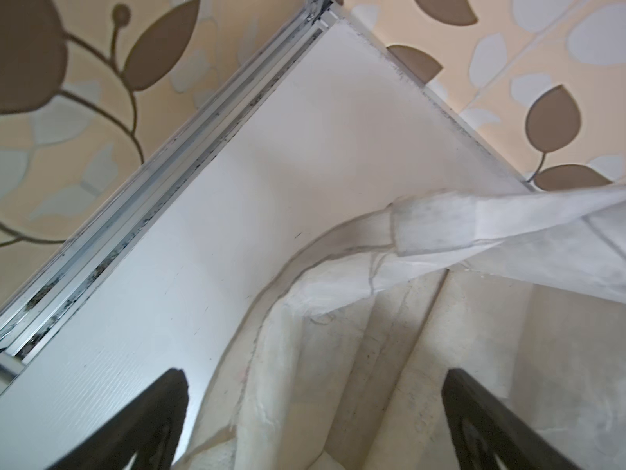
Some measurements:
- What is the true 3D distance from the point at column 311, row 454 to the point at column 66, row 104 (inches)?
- 15.4 inches
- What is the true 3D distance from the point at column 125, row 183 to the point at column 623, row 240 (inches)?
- 18.4 inches
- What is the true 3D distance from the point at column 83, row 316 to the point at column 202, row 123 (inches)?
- 10.5 inches
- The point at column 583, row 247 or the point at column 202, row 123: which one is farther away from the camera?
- the point at column 202, row 123
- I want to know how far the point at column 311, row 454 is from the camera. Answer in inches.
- 11.3 inches
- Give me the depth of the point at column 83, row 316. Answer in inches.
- 10.9 inches
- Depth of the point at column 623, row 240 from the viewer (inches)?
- 5.0 inches
